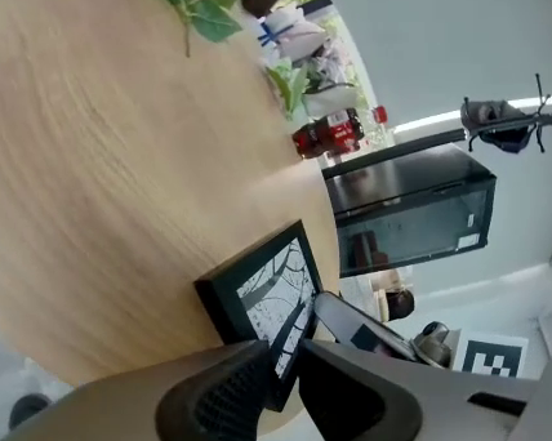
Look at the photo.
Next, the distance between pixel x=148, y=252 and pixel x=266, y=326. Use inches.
Straight line: 3.5 in.
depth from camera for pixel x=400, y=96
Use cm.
Depth: 92.0 cm.
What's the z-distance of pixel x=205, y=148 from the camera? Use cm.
About 14.0 cm from the camera.
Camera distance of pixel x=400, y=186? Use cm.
Maybe 71.7 cm.
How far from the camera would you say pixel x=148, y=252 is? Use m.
It's roughly 0.083 m from the lens.
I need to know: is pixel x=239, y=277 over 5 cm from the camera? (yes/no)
Yes
